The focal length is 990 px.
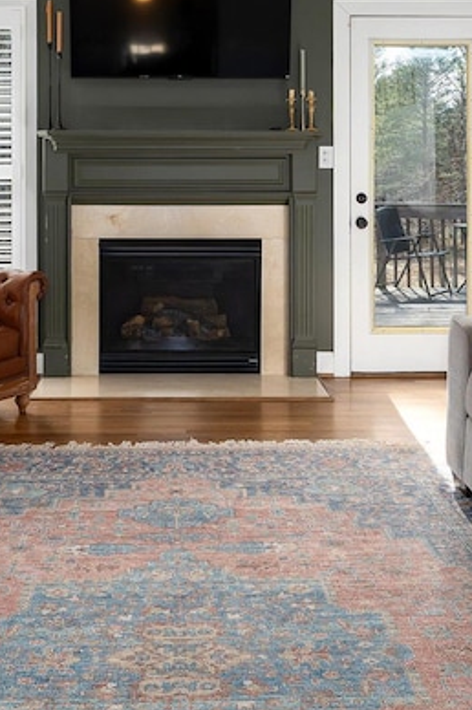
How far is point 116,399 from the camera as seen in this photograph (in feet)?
17.0

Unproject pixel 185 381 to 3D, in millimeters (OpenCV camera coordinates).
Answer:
(-278, 122, 5544)

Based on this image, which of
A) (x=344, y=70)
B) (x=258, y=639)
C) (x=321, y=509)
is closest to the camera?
(x=258, y=639)

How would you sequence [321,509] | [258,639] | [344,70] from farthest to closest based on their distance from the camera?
[344,70] → [321,509] → [258,639]

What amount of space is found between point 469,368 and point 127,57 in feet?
8.70

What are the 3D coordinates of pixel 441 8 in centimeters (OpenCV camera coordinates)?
(117, -194, 539)

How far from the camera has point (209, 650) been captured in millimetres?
2685

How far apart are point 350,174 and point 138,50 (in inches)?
54.4

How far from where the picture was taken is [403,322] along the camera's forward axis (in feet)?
19.0

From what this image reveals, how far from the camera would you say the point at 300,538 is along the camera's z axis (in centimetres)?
339

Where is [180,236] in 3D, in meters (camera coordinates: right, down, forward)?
(-0.31, -0.66, 5.49)

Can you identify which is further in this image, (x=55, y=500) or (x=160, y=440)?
(x=160, y=440)

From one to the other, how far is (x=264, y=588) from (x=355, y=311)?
9.51 ft

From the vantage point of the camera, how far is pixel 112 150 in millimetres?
5309

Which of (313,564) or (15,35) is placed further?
(15,35)

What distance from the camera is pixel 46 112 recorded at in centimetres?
535

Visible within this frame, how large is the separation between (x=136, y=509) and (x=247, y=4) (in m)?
2.91

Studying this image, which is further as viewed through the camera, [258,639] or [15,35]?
[15,35]

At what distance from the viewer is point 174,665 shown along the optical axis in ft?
8.57

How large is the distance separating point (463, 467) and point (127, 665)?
1657mm

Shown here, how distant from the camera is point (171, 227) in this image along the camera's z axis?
216 inches

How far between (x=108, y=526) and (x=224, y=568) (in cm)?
50

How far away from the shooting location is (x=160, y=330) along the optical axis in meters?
5.66
